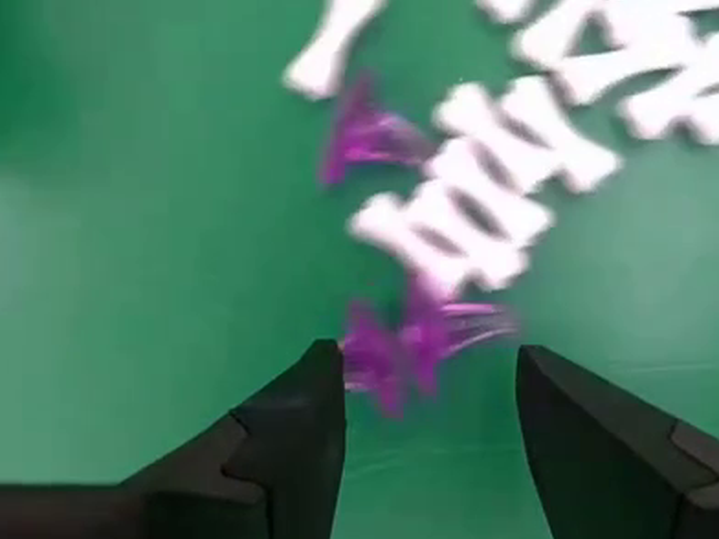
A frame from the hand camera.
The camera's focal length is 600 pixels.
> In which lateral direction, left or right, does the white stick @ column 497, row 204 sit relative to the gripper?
Right
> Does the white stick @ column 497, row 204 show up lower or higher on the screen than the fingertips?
Higher
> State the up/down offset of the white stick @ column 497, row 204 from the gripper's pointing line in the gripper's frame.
Up 2.6 cm
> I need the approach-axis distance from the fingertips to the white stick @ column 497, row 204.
Approximately 1.7 cm
